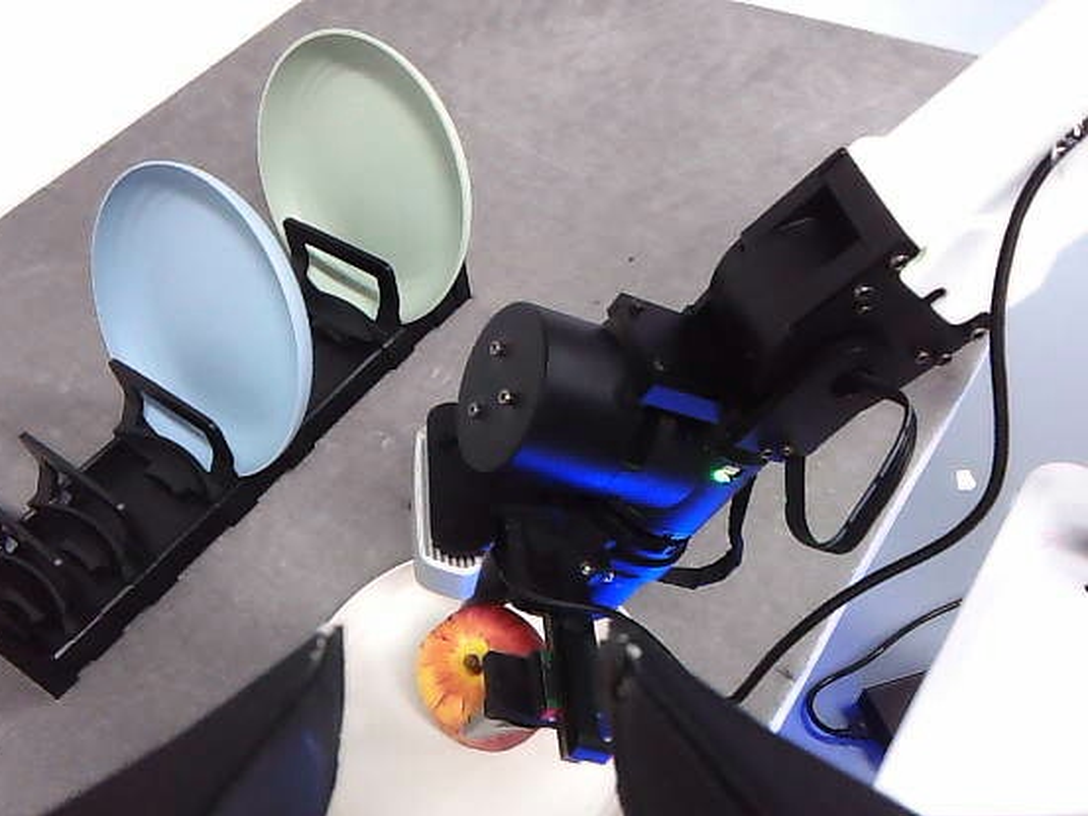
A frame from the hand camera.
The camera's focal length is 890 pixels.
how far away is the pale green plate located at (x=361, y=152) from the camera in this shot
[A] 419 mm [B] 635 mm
B
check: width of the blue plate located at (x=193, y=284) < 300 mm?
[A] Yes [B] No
A
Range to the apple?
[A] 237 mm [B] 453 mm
B
